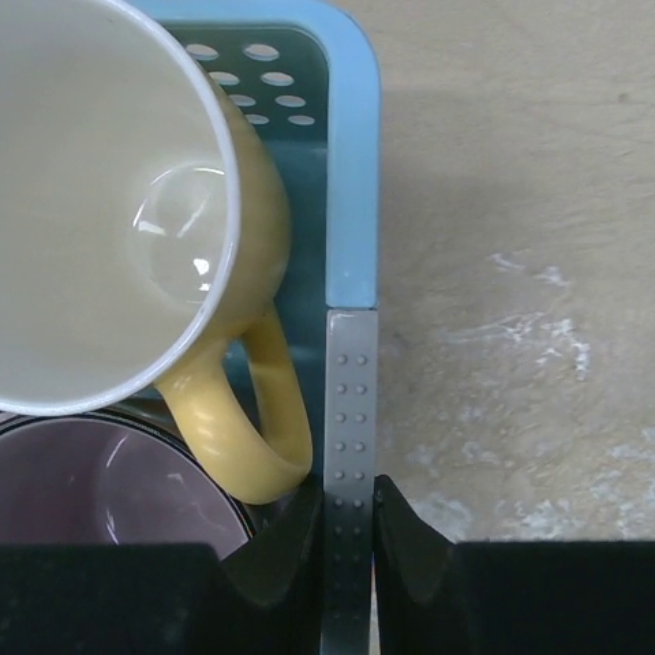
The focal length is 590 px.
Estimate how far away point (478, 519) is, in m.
0.211
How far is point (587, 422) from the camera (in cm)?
20.6
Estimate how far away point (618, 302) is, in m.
0.202
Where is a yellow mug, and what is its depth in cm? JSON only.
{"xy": [56, 190], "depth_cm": 15.4}
